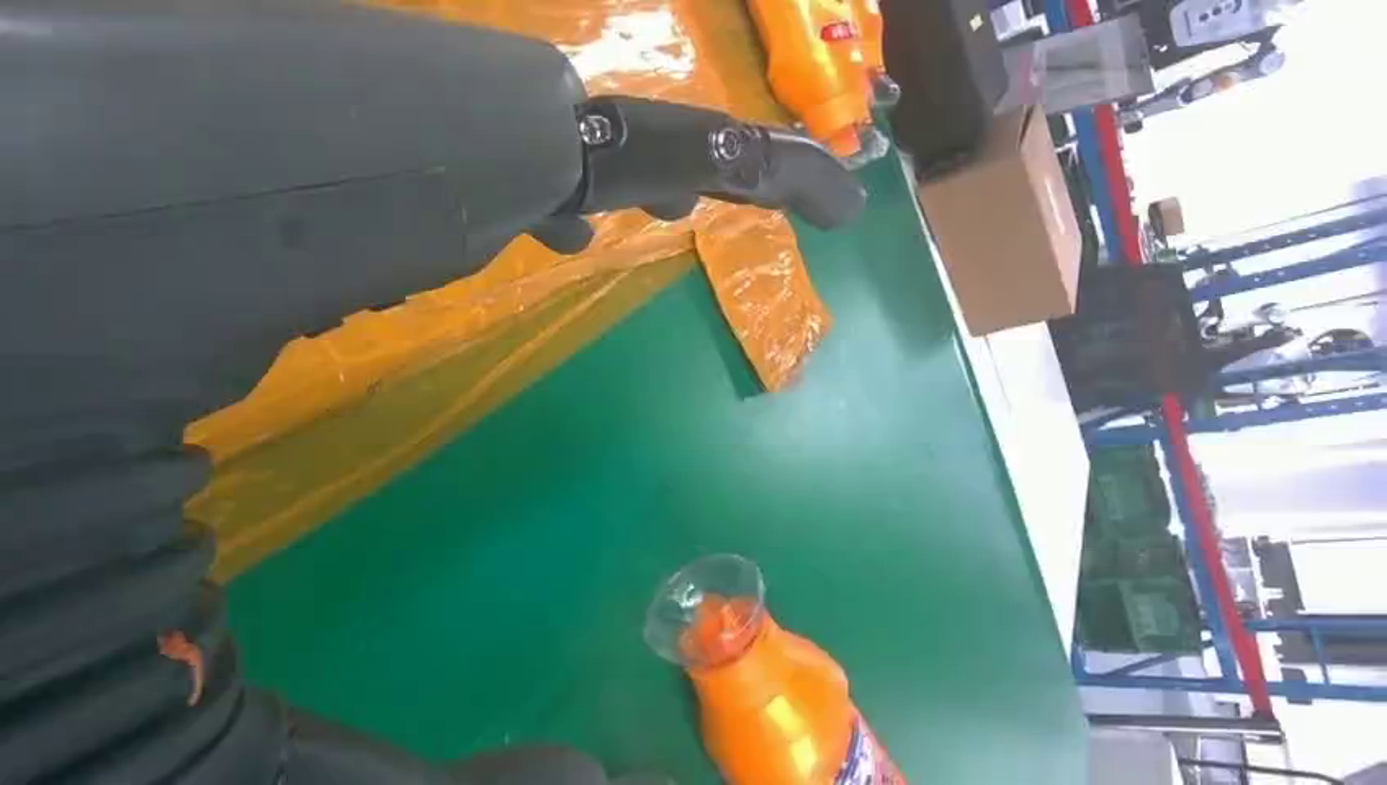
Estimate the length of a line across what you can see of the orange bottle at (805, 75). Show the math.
Real size ≈ 7.0 cm
Opposite edges: (771, 84), (862, 61)
Size in pixels = √((862 − 771)² + (84 − 61)²) = 94 px
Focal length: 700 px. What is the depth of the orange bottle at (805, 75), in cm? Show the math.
Distance = focal length × real size / size in pixels = 700 × 7.0 / 94 = 52.1 cm
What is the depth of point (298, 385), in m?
0.231
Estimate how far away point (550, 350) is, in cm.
32.7
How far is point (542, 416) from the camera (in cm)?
31.5
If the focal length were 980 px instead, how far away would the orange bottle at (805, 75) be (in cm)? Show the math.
Distance = focal length × real size / size in pixels = 980 × 7.0 / 94 = 73.0 cm
